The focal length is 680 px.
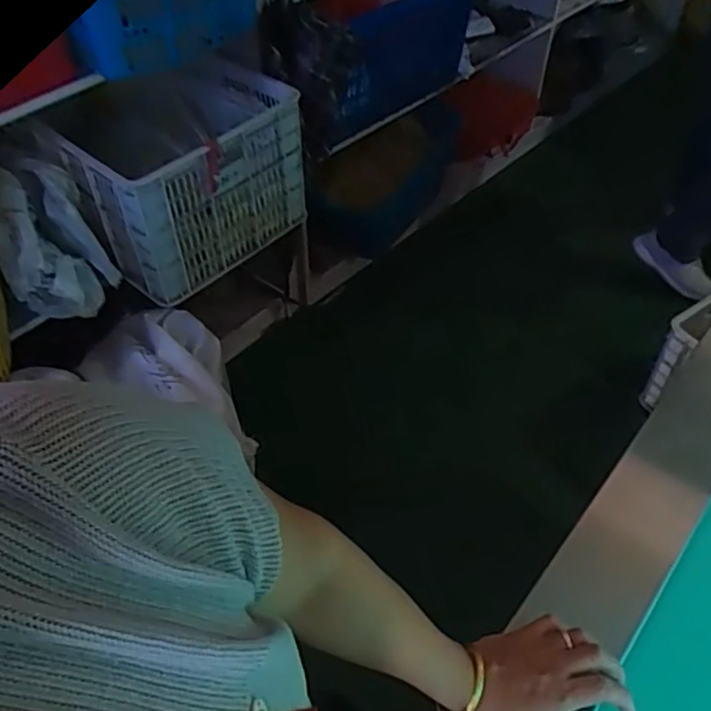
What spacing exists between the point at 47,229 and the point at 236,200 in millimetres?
384

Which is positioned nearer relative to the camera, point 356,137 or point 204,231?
point 204,231

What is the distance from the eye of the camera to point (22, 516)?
0.207 meters

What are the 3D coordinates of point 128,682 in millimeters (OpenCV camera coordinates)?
(-72, 104, 217)

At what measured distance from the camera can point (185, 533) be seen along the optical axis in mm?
252

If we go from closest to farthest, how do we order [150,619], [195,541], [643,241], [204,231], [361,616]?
[150,619], [195,541], [361,616], [204,231], [643,241]

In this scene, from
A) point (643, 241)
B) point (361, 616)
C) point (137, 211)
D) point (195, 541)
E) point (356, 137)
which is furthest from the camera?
point (643, 241)

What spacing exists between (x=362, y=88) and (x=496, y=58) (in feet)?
2.947

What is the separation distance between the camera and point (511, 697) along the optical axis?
554mm

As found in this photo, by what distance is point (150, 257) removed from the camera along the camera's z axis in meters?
1.322

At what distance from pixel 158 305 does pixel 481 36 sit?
1.581 metres

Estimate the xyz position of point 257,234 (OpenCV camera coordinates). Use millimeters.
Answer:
(-215, -265, 1494)

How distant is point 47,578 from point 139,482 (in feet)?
0.140

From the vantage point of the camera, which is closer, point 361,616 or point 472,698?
point 361,616

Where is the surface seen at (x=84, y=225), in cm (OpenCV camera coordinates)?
(-54.3, -26.2, 137.0)

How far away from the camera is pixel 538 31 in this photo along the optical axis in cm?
259.6

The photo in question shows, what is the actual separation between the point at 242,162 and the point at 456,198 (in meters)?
1.397

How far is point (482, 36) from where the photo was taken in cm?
232.5

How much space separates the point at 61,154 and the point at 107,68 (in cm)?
19.5

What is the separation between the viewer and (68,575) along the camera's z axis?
0.695 feet

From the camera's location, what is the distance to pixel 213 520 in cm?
26.5

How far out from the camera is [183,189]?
4.169 feet
